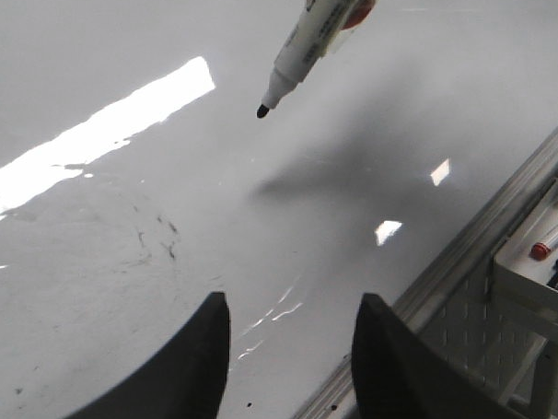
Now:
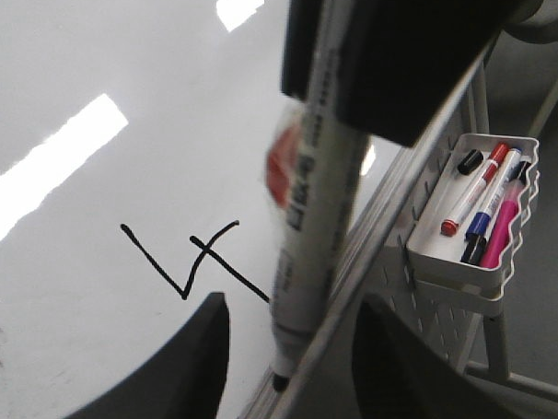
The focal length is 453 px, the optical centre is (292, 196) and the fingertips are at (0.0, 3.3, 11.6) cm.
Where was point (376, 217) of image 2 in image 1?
[491, 220]
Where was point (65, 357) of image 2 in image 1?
[221, 266]
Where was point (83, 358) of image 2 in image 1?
[233, 270]
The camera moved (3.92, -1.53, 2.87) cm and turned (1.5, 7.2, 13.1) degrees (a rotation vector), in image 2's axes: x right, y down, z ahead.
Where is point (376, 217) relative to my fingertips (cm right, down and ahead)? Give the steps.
In image 1: (491, 220)
Lens distortion: small
Corrected for the turn = (491, 220) rotated by (-1.5, -7.2, -13.1) degrees = (428, 193)
Shift in x = 428 - 376 = 52 px
Pixels from centre = 428 - 292 = 136 px
Depth = (focal length · move right - pixels from centre · move ahead) / shift = (453 · 3.92 - 136 · 2.87) / 52 = (1775.76 - 390.32) / 52 = 1385.44 / 52 = 26.6 cm
Right of the camera = (x - centre x) · depth / focal length = (376 - 292) · 26.6 / 453 = 4.9 cm
Down from the camera = (y - centre y) · depth / focal length = (217 - 196) · 26.6 / 453 = 1.2 cm
From the fingertips = (right, down, depth) - fingertips = (4.9, 1.2, 26.6) - (0.0, 3.3, 11.6) = (4.9, -2.1, 15.0) cm
Between the fingers? no
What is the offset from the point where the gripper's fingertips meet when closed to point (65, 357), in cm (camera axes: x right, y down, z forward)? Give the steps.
In image 1: (221, 266)
Lens distortion: small
Corrected for the turn = (221, 266) rotated by (-1.5, -7.2, -13.1) degrees = (181, 301)
Shift in x = 181 - 65 = 116 px
Pixels from centre = 181 - 292 = -111 px
Depth = (focal length · move right - pixels from centre · move ahead) / shift = (453 · 3.92 - (-111) · 2.87) / 116 = (1775.76 - (-318.57)) / 116 = 2094.33 / 116 = 18.1 cm
Right of the camera ≈ -8.9 cm
Down from the camera ≈ 6.4 cm
From the fingertips = (right, down, depth) - fingertips = (-8.9, 6.4, 18.1) - (0.0, 3.3, 11.6) = (-8.9, 3.1, 6.5) cm
Between the fingers? no
